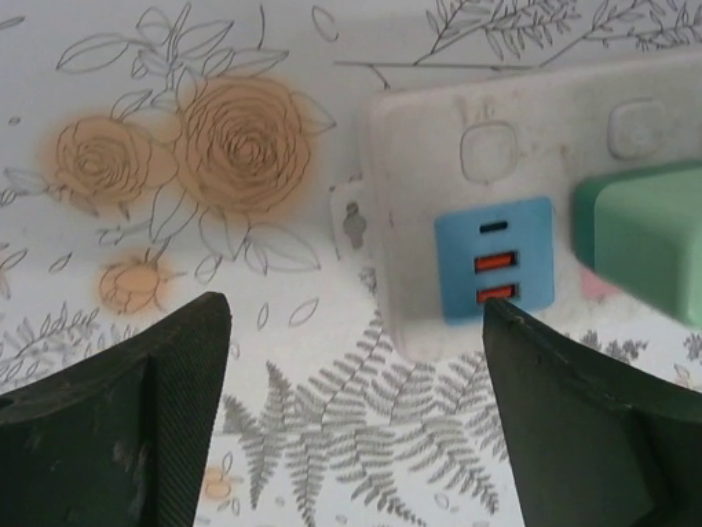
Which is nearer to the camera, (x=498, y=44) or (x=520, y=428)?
(x=520, y=428)

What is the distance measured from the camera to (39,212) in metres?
0.160

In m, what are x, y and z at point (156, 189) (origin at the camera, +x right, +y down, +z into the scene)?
(-0.059, -0.023, 0.163)

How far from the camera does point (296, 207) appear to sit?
0.559ft

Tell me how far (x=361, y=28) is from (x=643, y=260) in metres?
0.099

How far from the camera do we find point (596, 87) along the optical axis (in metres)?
0.140

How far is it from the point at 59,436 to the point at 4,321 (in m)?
0.127

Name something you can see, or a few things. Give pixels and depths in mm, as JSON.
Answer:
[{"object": "green plug", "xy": [686, 238], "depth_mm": 109}]

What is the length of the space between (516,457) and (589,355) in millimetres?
34

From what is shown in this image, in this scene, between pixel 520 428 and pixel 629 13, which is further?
pixel 629 13

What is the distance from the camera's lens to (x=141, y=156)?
15.9 cm

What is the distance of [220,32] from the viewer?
0.151 meters

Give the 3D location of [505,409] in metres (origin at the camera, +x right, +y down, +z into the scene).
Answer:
(0.036, 0.034, 0.128)

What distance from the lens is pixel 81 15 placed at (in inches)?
5.69

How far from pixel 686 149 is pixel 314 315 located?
123 millimetres

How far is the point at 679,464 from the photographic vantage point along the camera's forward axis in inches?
2.34

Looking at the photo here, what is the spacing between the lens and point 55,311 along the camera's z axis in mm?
171

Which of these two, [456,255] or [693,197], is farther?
[456,255]
